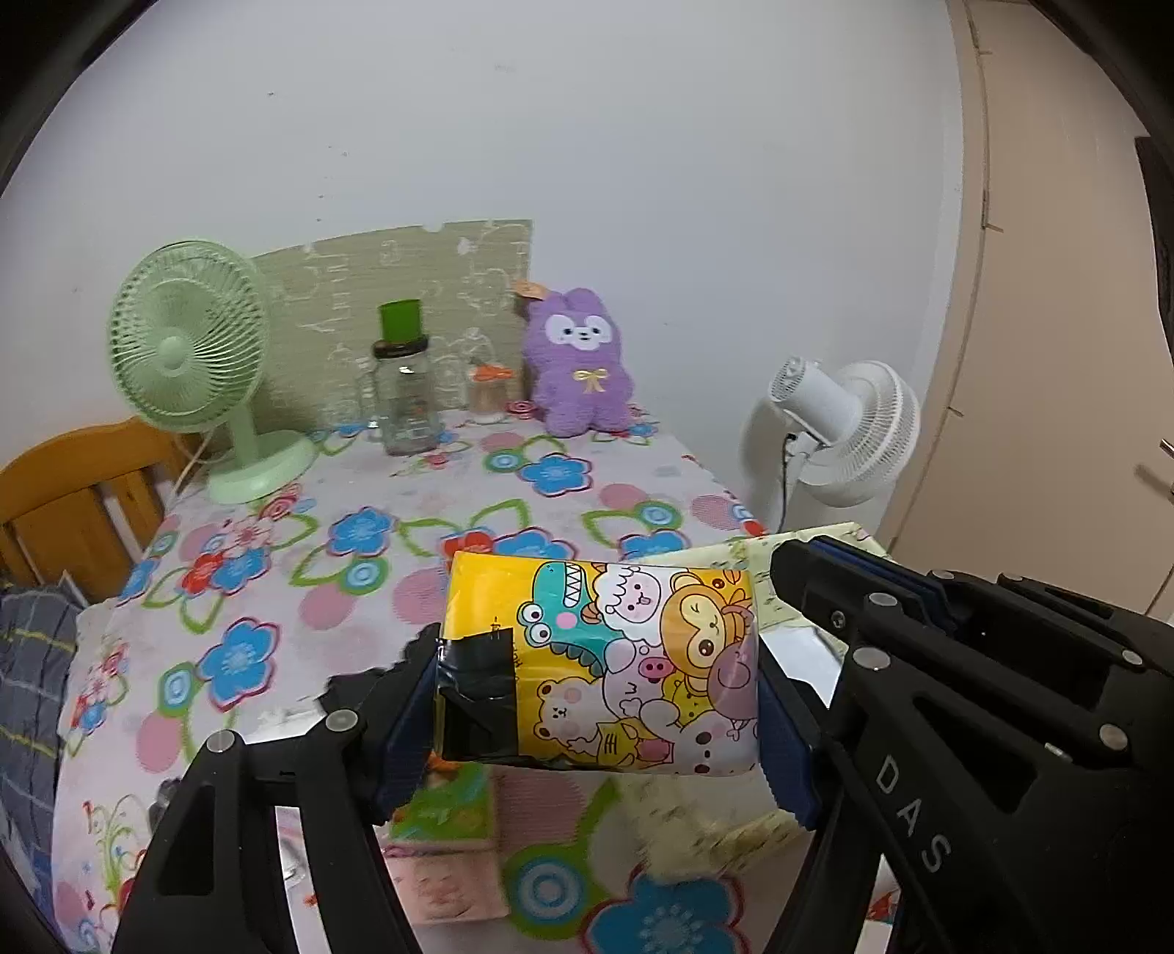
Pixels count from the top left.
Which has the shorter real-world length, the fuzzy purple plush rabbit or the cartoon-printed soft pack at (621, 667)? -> the cartoon-printed soft pack
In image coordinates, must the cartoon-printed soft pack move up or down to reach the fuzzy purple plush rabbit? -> up
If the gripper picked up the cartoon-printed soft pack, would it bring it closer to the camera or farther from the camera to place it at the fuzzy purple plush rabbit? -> farther
